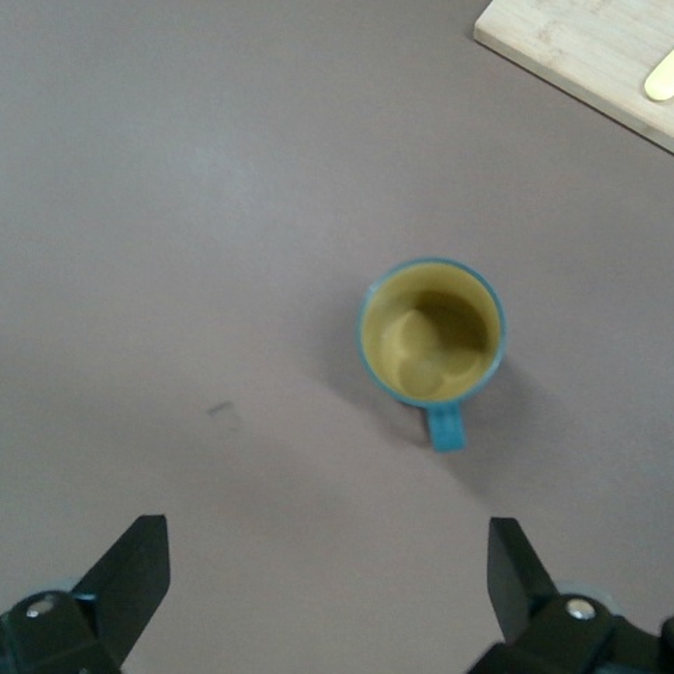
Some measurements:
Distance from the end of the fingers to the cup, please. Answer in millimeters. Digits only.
237
